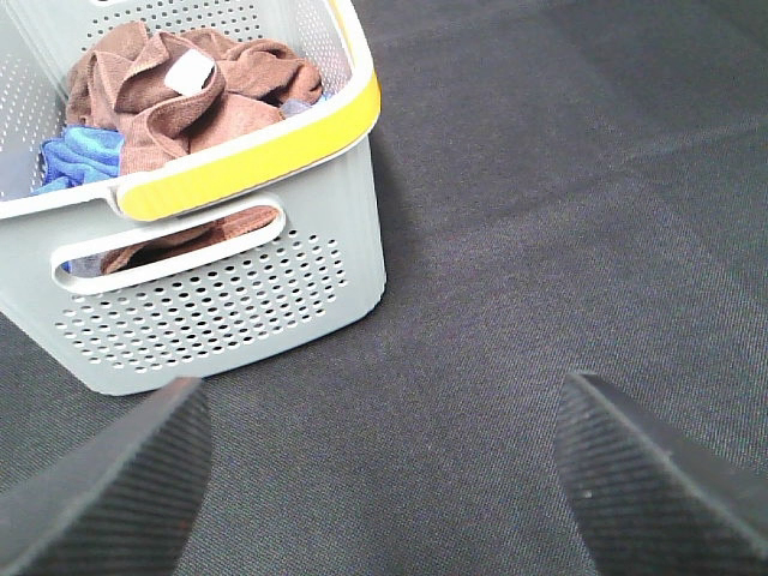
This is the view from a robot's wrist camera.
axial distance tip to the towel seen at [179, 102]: 35.0 cm
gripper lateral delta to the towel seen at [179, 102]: 14.3 cm to the left
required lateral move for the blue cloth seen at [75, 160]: Left
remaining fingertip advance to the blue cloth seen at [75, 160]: 37.4 cm
